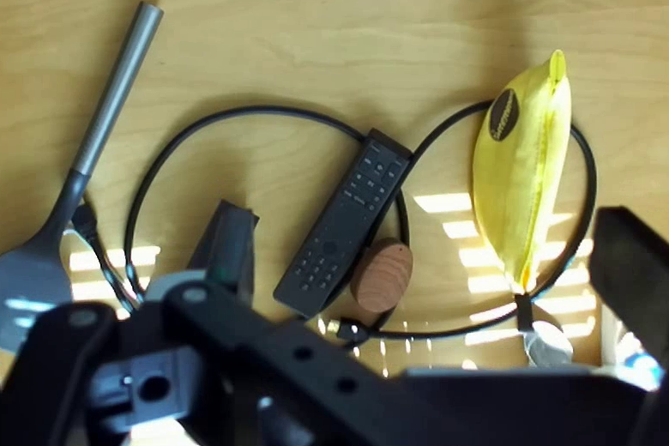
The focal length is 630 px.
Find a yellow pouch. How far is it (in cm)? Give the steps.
Pixel: (519, 157)
Opposite edges: (472, 157), (560, 176)
Size in the image = sqrt((560 - 472)^2 + (176 - 157)^2) = 90 px
Real size: about 8.0 cm
Depth = focal length * real size / size in the image = 630 * 8.0 / 90 = 56.0 cm
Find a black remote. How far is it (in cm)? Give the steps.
Pixel: (332, 250)
Opposite edges: (295, 310), (396, 141)
Size in the image = sqrt((396 - 295)^2 + (310 - 141)^2) = 197 px
Real size: about 18.0 cm
Depth = focal length * real size / size in the image = 630 * 18.0 / 197 = 57.6 cm
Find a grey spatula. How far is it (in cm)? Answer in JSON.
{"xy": [23, 286], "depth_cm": 53.8}
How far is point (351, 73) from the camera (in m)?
0.582
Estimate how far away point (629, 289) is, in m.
0.140
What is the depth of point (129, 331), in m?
0.111
